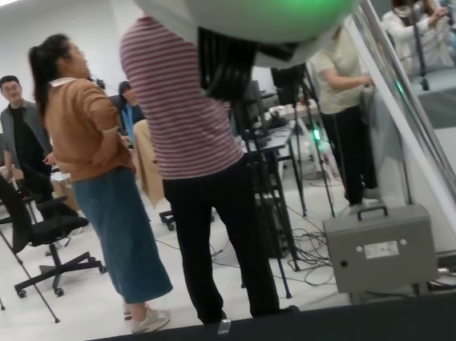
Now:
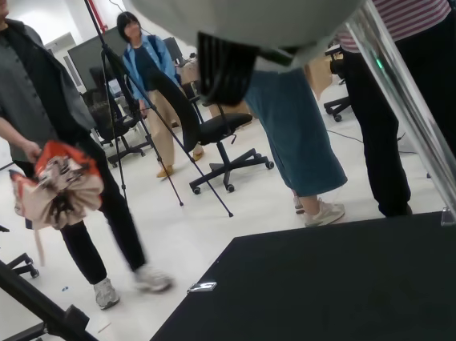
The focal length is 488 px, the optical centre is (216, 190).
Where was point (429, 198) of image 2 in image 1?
[241, 306]
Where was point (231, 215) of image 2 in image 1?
[57, 321]
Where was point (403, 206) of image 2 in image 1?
[219, 313]
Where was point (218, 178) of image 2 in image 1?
[47, 282]
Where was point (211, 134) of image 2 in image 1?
[44, 235]
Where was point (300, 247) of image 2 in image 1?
out of view
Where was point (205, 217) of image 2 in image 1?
[28, 323]
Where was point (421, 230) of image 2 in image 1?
[205, 337]
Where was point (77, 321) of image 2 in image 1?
out of view
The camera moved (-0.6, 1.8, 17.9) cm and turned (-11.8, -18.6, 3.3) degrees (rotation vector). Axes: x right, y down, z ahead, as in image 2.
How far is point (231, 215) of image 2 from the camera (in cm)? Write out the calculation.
Match in image 1: (57, 321)
Lens distortion: small
Corrected for the turn = (57, 321) rotated by (11.8, 18.6, -3.3) degrees = (228, 217)
Shift in x = 228 - 231 = -3 px, too small to triangulate
Depth by eye ≈ 302.4 cm
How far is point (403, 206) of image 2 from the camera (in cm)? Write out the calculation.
Match in image 1: (219, 313)
Lens distortion: small
Corrected for the turn = (219, 313) rotated by (11.8, 18.6, -3.3) degrees = (386, 208)
Shift in x = 386 - 403 = -17 px
Pixels from centre = 386 - 216 = 170 px
Depth = (focal length × move right - pixels from centre × move ahead) / shift = (488 × (-0.6) - 170 × 17.9) / (-17) = (-292.8 - 3043) / (-17) = -3335.8 / (-17) = 196.2 cm
